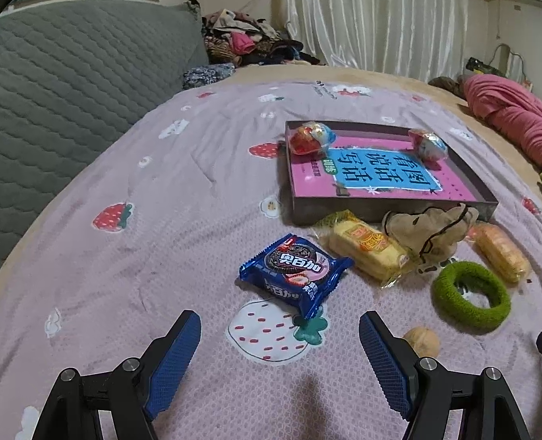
How far does the camera sit from the walnut at (423, 342)? Roughly is fine.
around 13 centimetres
Let me know whether the blue cookie packet at (296, 274) is farther from the camera than 8 centimetres.
yes
Where along the depth axis is pixel (295, 125), counting from the camera? Roughly is fine.
around 42 centimetres
